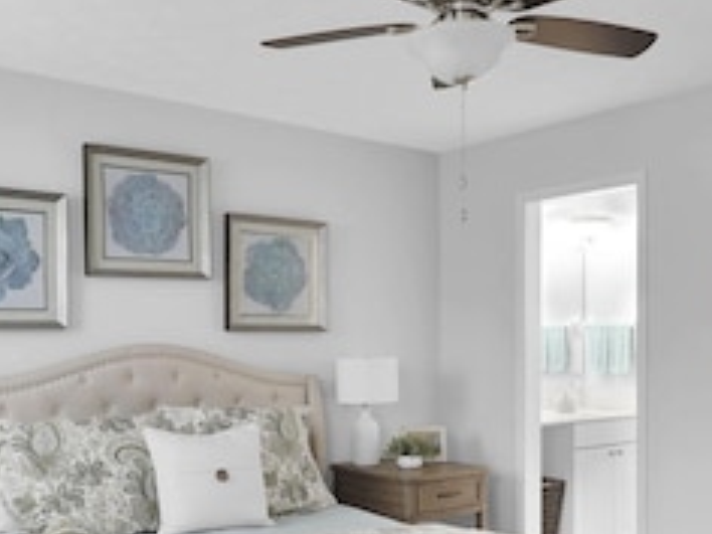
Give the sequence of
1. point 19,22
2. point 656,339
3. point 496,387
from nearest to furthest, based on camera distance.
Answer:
point 19,22 < point 656,339 < point 496,387

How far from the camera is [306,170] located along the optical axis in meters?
4.90

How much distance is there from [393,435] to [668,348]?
168cm

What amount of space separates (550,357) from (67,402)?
3.46 m

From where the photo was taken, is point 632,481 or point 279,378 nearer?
point 279,378

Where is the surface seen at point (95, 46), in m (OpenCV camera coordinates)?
(-0.98, -0.83, 3.71)

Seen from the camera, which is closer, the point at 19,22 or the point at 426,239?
the point at 19,22

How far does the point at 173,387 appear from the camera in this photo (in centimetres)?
426

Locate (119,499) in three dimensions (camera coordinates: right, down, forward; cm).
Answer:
(-86, 86, 342)

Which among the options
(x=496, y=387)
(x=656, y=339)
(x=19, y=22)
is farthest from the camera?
(x=496, y=387)

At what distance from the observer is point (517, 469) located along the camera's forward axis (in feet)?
15.9

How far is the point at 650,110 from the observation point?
166 inches

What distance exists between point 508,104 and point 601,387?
2853mm

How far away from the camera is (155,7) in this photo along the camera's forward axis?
328 centimetres

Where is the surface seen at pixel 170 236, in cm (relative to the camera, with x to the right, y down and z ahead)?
(-84, -13, 440)

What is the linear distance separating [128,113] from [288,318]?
1.24m

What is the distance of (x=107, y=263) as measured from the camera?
4221 mm

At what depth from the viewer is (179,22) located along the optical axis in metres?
3.42

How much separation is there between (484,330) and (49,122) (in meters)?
2.41

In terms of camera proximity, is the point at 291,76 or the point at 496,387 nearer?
the point at 291,76

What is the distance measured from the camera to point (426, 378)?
5.29 meters

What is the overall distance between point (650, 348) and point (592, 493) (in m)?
1.76

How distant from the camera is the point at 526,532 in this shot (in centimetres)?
476
